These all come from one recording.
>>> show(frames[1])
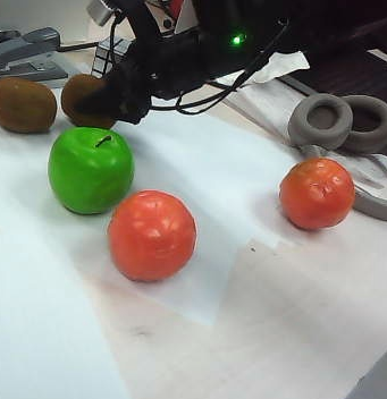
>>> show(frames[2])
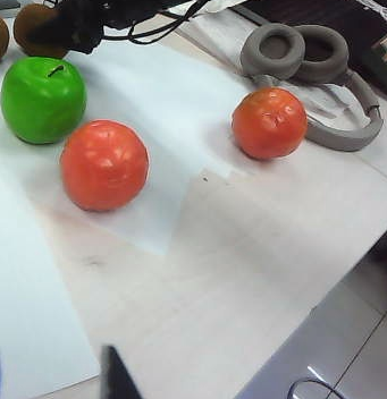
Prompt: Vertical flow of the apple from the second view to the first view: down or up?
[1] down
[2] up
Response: [1]

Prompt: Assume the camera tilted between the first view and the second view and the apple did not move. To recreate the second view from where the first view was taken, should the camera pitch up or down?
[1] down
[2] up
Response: [1]

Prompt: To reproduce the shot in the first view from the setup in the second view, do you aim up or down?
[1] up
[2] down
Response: [1]

